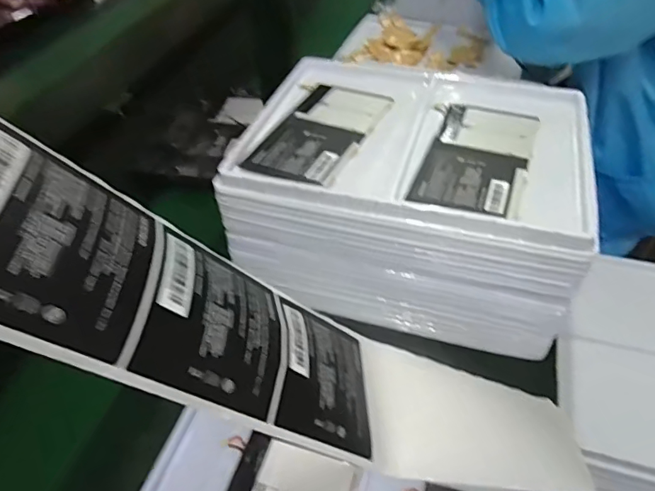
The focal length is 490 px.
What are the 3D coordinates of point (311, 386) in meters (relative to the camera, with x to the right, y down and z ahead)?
(-0.009, 0.077, 0.268)

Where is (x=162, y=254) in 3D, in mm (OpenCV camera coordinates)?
(-76, 4, 225)

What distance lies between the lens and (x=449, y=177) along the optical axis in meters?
0.436

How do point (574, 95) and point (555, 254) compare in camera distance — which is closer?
point (555, 254)

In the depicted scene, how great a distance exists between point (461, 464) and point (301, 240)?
0.233 meters

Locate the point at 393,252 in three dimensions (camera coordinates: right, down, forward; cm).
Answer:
(6.0, 0.7, 44.6)

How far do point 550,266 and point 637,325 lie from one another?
395mm

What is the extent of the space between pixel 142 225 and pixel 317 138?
0.948ft

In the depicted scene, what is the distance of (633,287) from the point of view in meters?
0.709

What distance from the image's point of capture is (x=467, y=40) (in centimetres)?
94.3

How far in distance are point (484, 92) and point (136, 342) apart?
463 millimetres

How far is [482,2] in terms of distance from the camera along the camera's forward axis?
0.767 metres

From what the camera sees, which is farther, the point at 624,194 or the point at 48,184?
the point at 624,194

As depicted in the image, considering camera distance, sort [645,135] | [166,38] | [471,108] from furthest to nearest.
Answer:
[166,38] > [645,135] > [471,108]

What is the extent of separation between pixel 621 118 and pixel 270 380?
82.4 cm

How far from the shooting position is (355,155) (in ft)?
1.546

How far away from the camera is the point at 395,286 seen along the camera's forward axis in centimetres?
47.9

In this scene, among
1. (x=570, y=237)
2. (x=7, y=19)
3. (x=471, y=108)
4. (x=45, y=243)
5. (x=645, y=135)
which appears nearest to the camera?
(x=45, y=243)

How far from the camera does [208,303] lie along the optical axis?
0.233m

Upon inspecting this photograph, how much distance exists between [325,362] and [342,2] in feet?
3.703

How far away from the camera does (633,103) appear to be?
2.643ft

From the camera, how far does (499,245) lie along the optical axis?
403mm

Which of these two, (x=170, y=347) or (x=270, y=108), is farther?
(x=270, y=108)
